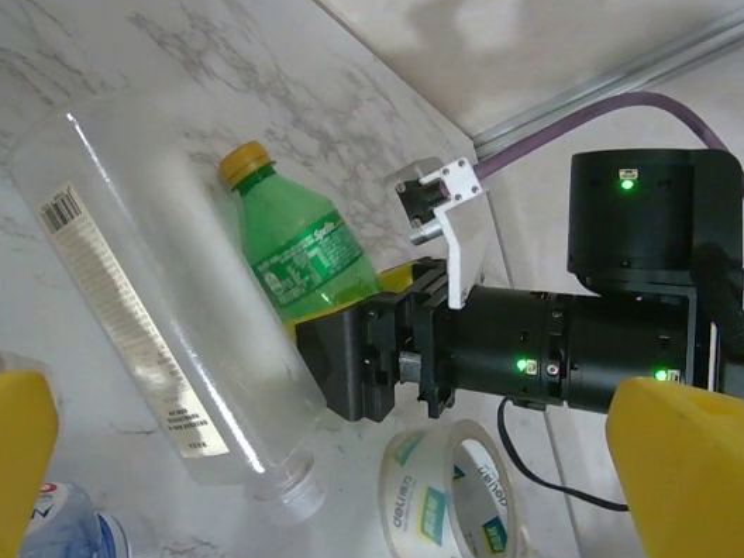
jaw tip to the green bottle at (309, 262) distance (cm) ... 21.2
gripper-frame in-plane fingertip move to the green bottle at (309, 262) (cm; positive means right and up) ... -1.3, -9.3
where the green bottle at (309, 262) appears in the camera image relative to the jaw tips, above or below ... above
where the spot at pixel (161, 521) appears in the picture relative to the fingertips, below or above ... below
